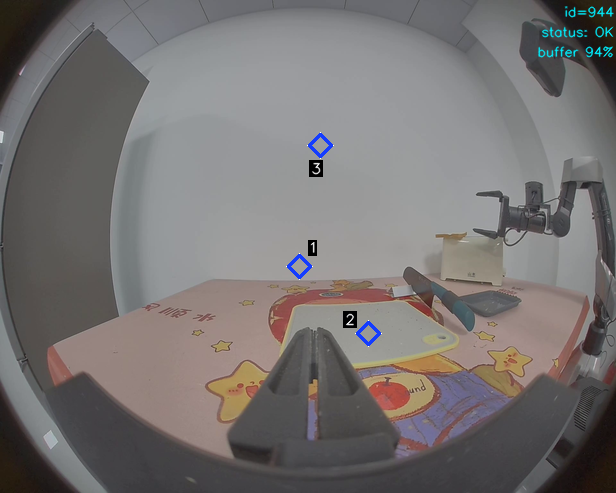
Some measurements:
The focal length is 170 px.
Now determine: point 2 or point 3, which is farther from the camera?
point 3
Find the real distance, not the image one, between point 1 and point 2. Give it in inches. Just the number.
16.1
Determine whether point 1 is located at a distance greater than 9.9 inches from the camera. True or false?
True
